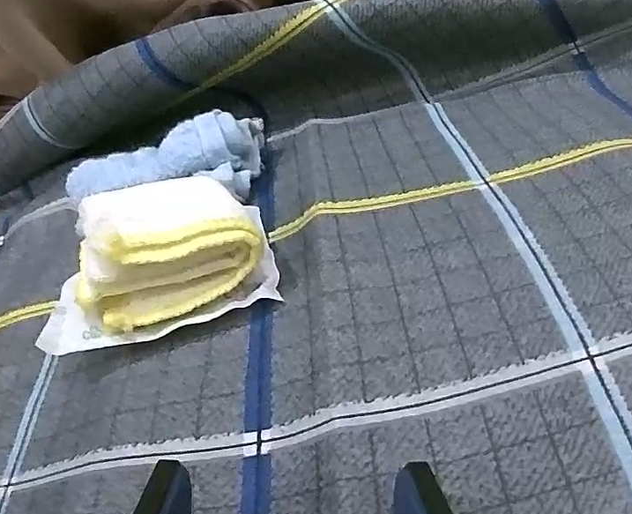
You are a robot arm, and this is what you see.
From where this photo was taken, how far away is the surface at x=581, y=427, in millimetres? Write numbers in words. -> one hundred twenty-seven millimetres
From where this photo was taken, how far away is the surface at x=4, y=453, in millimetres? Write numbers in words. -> one hundred eighty-two millimetres
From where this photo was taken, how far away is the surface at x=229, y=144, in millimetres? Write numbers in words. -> two hundred seventy millimetres
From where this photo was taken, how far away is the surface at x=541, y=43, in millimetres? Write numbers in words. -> two hundred eighty-nine millimetres
